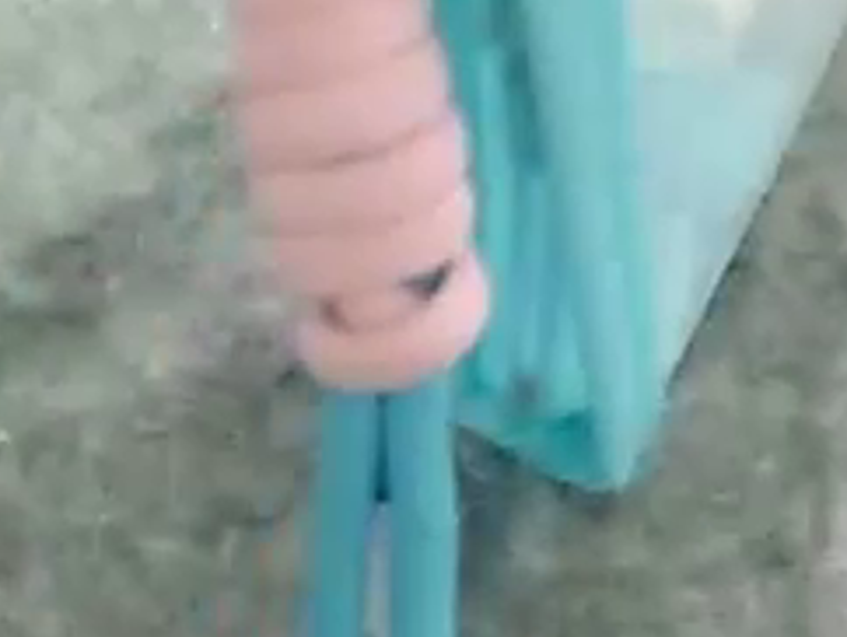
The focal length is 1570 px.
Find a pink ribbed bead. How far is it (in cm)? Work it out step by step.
Location: (358, 162)
Edge pixels: (247, 172), (459, 126)
Span in pixels = √((459 − 247)² + (172 − 126)²) = 217 px
Real span ≈ 1.6 cm
Distance = focal length × real span / span in pixels = 1570 × 1.6 / 217 = 11.6 cm
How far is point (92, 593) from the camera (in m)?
0.169
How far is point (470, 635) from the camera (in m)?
0.181
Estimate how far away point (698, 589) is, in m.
0.193
